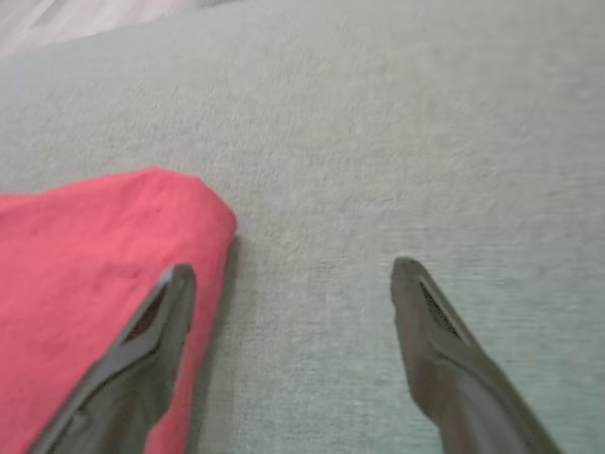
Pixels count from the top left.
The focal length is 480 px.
- Tell me which of the point at (5, 359) and the point at (45, 215) is more distant from the lens. Tell me briefly.
- the point at (45, 215)
- What depth does the camera see the point at (344, 11) at? No need to be exact. Tell me briefly.
- Roughly 34 cm from the viewpoint.
- what depth is the point at (456, 58) at
No need to be exact. Tell me briefly.
- About 26 cm.
- closest to cam between the point at (368, 7) and the point at (267, 105)? Tell me briefly.
- Should be the point at (267, 105).
